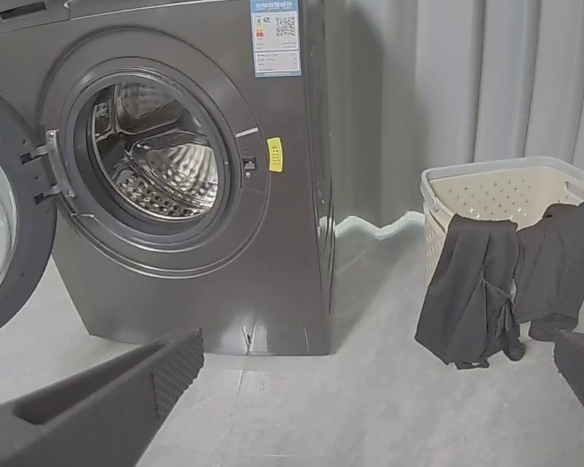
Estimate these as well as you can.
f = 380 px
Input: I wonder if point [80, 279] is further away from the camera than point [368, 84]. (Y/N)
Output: N
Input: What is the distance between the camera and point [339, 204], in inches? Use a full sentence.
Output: The depth at point [339, 204] is 48.9 in.
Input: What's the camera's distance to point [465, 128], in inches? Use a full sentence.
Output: The camera sees point [465, 128] at a depth of 39.9 in.
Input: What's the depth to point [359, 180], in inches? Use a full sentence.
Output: From the viewpoint of this photo, point [359, 180] is 47.5 in away.
